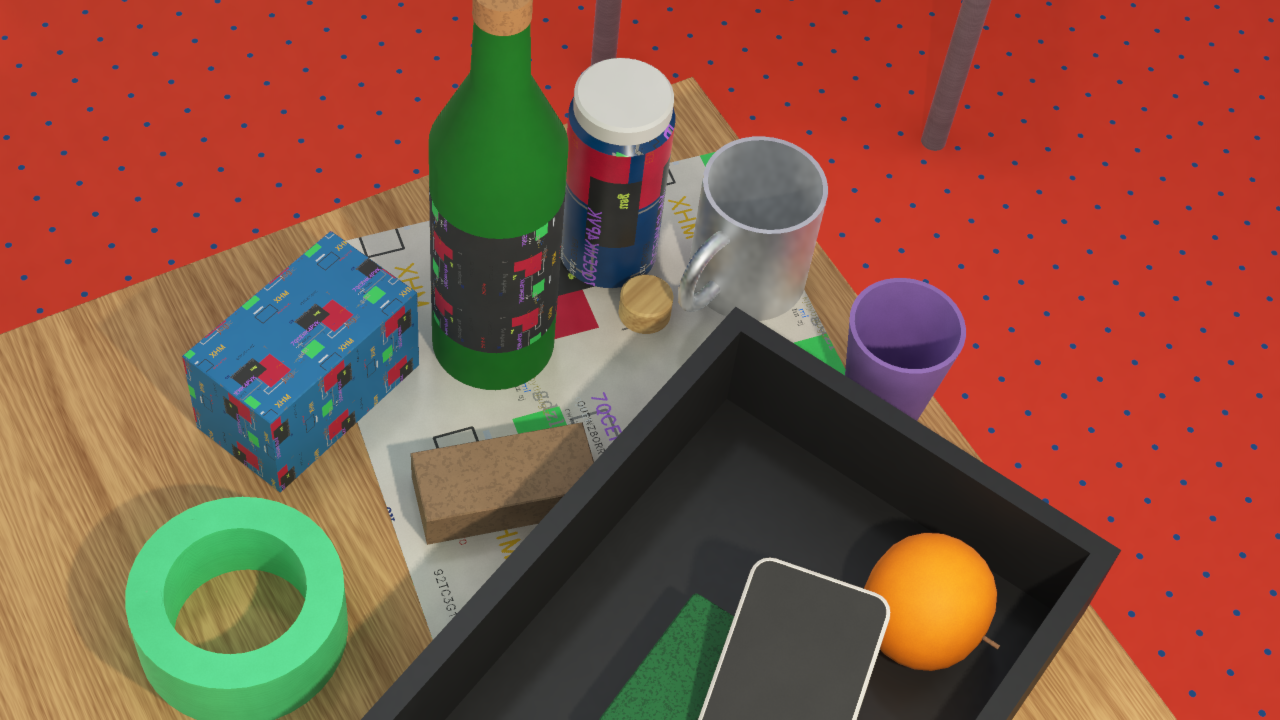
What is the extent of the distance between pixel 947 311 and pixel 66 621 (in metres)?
0.534

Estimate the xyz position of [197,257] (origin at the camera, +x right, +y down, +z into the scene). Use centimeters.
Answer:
(-45.6, -10.6, 197.8)

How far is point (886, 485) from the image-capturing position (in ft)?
3.723

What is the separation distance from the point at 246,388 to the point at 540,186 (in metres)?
0.203

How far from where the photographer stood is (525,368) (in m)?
1.165

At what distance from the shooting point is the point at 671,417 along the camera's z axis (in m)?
1.097

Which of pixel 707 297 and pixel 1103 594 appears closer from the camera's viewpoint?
pixel 707 297

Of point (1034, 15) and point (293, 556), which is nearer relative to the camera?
point (293, 556)

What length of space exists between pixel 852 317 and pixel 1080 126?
1.150 metres

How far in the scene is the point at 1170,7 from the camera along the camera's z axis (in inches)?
90.55

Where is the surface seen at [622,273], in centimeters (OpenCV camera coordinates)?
(-1.1, -5.4, 120.6)

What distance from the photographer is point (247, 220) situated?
201.0cm

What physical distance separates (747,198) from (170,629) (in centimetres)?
45.6

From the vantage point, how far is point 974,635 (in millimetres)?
1042

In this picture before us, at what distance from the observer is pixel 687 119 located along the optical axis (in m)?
1.312

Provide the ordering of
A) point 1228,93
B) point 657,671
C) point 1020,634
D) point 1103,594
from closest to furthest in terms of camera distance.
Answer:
point 657,671
point 1020,634
point 1103,594
point 1228,93

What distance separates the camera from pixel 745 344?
3.699ft
